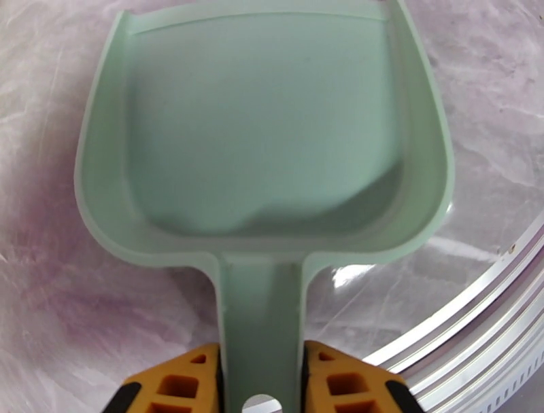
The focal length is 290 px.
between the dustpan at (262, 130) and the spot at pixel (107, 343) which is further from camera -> The spot at pixel (107, 343), it's more distant.
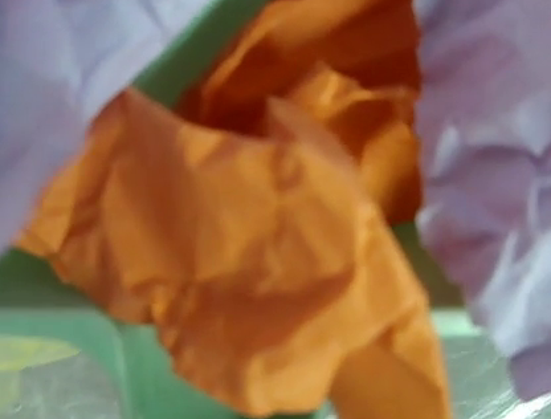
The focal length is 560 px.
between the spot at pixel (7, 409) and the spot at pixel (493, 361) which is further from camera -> The spot at pixel (7, 409), it's more distant.
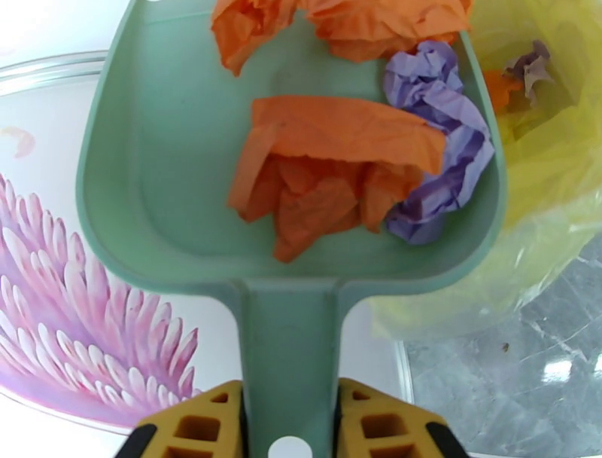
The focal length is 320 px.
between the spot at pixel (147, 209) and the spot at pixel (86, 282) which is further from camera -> The spot at pixel (86, 282), it's more distant.
